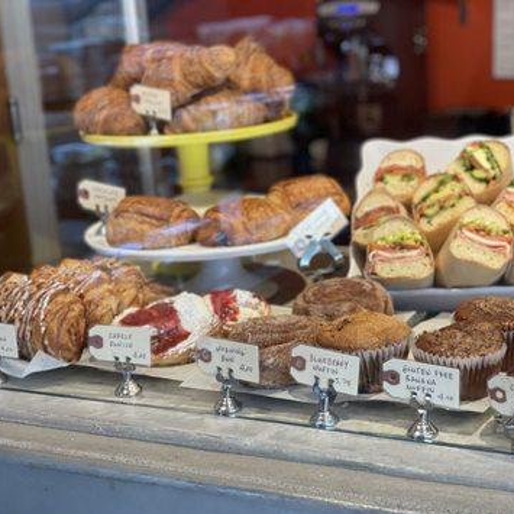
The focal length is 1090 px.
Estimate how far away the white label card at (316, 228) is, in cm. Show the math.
Endpoints: (291, 252), (341, 209)
Physical size ≈ 12.7 cm
Apparent size = √((341 − 291)² + (252 − 209)²) = 66 px
Depth = focal length × physical size / apparent size = 1090 × 12.7 / 66 = 209.7 cm
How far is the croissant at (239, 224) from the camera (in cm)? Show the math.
Endpoints: (195, 233), (294, 220)
Physical size ≈ 19.1 cm
Apparent size = √((294 − 195)² + (233 − 220)²) = 100 px
Depth = focal length × physical size / apparent size = 1090 × 19.1 / 100 = 208.2 cm
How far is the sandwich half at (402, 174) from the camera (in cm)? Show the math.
Endpoints: (417, 151), (391, 195)
Physical size ≈ 10.4 cm
Apparent size = √((417 − 391)² + (195 − 151)²) = 51 px
Depth = focal length × physical size / apparent size = 1090 × 10.4 / 51 = 222.3 cm
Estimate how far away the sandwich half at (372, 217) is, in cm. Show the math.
Endpoints: (351, 241), (402, 204)
Physical size ≈ 12.2 cm
Apparent size = √((402 − 351)² + (241 − 204)²) = 63 px
Depth = focal length × physical size / apparent size = 1090 × 12.2 / 63 = 211.1 cm
